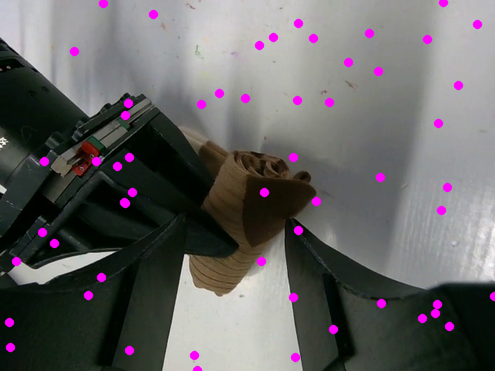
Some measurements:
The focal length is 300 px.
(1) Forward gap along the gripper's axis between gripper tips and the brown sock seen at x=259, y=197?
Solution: 0.010 metres
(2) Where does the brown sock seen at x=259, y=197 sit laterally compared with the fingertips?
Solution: right 0.012 metres
